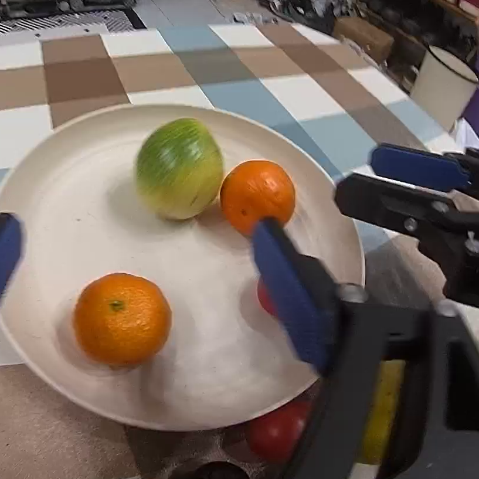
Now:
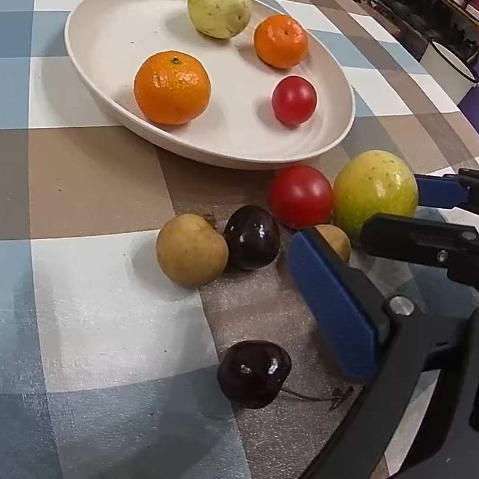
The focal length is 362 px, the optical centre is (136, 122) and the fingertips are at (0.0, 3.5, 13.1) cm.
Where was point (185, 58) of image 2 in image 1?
[132, 288]
